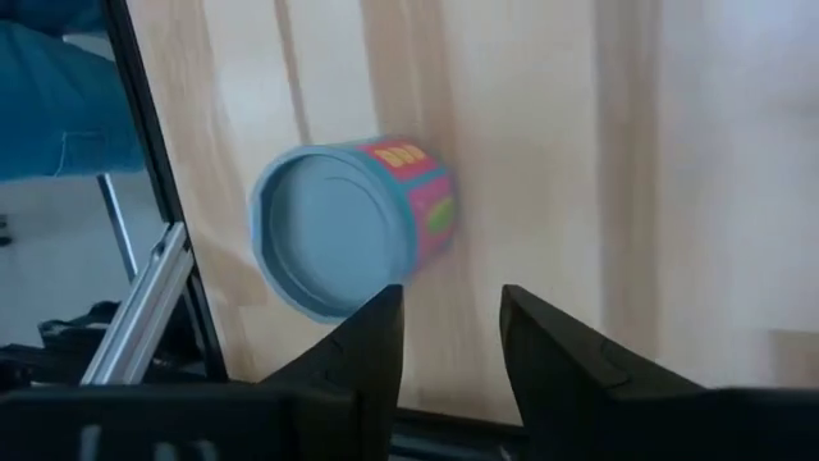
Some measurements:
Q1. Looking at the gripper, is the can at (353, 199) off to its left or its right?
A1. The can at (353, 199) lies to the gripper's left.

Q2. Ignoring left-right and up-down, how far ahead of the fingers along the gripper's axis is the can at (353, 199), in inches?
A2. Moving straight along its axis, the tool tip reaches the level of the can at (353, 199) after 1.6in.

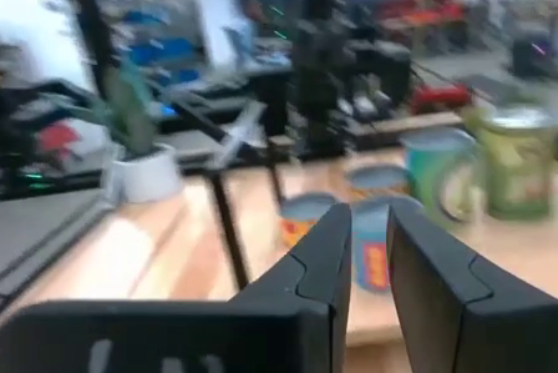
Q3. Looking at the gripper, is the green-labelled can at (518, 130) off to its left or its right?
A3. The green-labelled can at (518, 130) lies to the gripper's right.

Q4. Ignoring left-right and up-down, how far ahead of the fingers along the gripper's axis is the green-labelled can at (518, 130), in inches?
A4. Moving straight along its axis, the tool tip reaches the level of the green-labelled can at (518, 130) after 10.0in.

